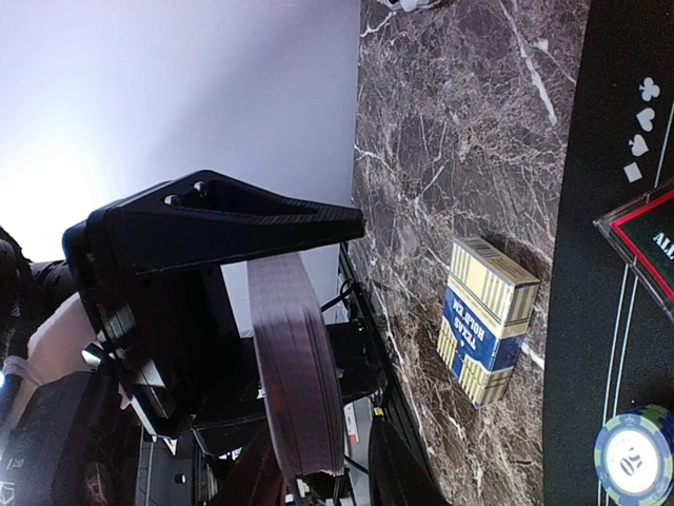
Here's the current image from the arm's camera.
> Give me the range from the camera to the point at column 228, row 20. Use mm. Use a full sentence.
From the viewpoint of this photo, the point at column 228, row 20 is 419 mm away.
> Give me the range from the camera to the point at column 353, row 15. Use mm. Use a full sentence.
From the viewpoint of this photo, the point at column 353, row 15 is 448 mm away.
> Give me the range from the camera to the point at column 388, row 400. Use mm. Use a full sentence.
From the viewpoint of this photo, the point at column 388, row 400 is 440 mm away.
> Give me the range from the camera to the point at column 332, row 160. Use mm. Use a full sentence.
From the viewpoint of this photo, the point at column 332, row 160 is 565 mm away.
